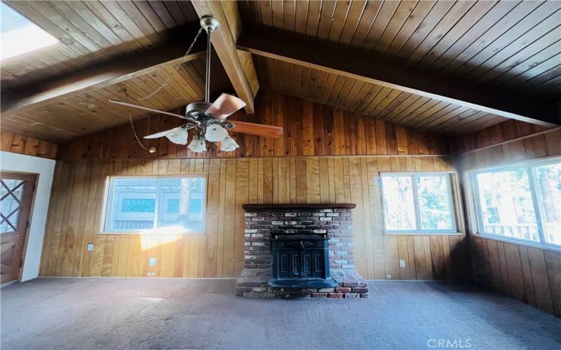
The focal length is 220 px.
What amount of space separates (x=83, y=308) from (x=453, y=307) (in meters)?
4.86

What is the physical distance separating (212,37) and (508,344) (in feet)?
13.7

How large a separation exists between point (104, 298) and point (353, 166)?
14.6ft

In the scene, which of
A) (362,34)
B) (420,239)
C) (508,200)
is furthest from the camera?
(420,239)

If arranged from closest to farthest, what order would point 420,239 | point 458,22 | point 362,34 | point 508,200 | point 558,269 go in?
point 458,22, point 362,34, point 558,269, point 508,200, point 420,239

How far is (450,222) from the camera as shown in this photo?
12.7 feet

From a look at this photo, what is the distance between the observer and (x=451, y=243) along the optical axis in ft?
12.4

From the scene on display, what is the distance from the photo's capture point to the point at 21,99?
8.88 ft

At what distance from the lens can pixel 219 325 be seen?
95.9 inches

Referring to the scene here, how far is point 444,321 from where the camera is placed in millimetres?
2492

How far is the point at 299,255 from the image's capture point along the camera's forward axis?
11.0 ft

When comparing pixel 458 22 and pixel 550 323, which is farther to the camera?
pixel 550 323

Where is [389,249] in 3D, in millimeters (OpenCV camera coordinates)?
(1935, 1325, 3824)

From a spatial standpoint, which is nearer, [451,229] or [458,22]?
[458,22]

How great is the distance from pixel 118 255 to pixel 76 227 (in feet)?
3.31

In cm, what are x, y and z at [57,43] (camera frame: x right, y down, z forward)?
(-237, -140, 229)

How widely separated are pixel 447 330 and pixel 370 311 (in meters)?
0.77

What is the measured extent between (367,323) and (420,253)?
2.00m

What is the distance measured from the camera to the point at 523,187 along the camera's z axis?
2.97 metres

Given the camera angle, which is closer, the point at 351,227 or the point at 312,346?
the point at 312,346

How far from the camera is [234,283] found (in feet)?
12.0

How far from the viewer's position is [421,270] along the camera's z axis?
3750 mm

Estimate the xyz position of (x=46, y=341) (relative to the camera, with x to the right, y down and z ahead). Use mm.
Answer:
(-2382, 1696, 2195)
